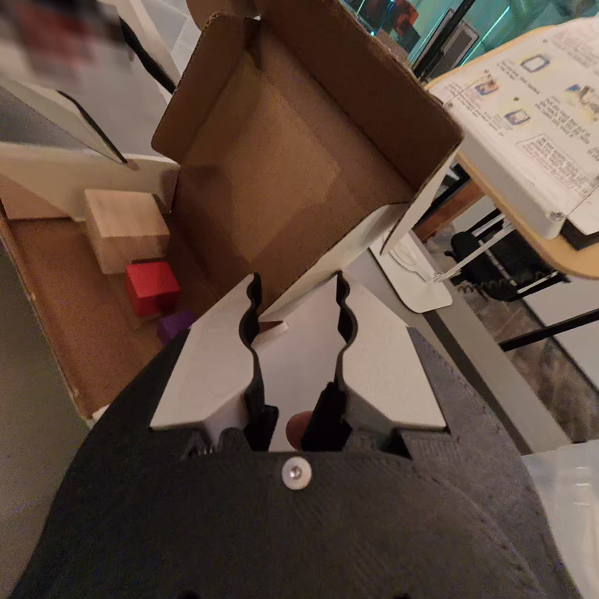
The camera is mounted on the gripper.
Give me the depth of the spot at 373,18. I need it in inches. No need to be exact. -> About 170 inches
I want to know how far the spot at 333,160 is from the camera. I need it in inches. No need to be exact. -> About 5 inches
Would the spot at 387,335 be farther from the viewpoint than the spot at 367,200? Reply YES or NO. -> NO
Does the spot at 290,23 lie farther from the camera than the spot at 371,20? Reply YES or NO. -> NO
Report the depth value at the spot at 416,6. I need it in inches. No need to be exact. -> About 175 inches
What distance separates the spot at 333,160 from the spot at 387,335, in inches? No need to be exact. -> About 4 inches
